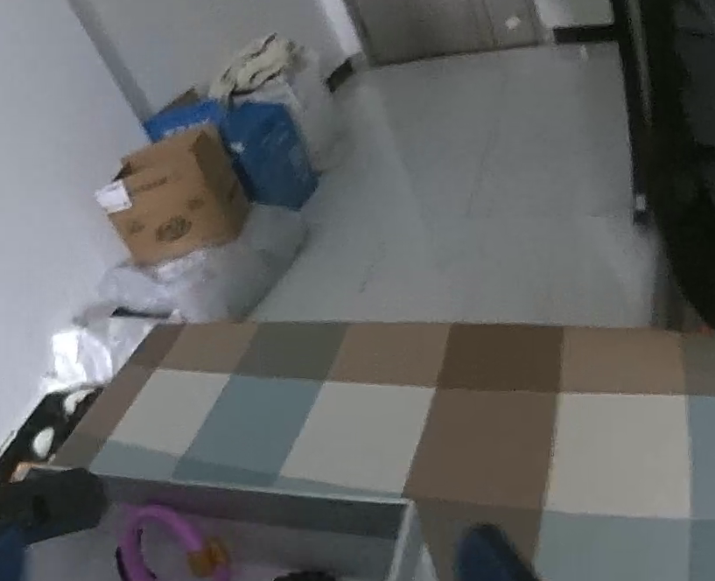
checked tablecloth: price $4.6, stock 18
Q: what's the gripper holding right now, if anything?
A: nothing that i can see
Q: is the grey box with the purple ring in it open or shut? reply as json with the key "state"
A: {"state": "open"}
Q: I wonder if the orange charm at pixel x=209, y=556 is further away from the camera than point x=606, y=0.
A: No
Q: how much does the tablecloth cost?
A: the tablecloth costs $4.6.
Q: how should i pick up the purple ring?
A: grip it gently by the band and lift it straight up so it clears the sides of the box.
Q: Estimate the camera's range to point x=386, y=294. Reply in plain English.
A: I'd say 102.8 cm.
